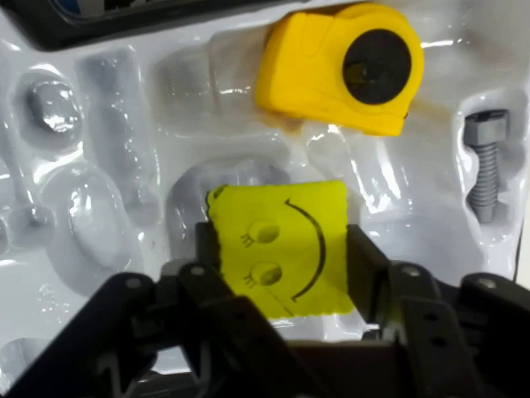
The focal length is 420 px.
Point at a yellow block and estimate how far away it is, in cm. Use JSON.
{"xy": [280, 224], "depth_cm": 15.7}
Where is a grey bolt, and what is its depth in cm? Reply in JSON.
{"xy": [485, 130], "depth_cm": 17.6}
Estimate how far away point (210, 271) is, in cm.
12.5
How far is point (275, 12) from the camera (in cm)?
16.2
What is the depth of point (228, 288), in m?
0.12
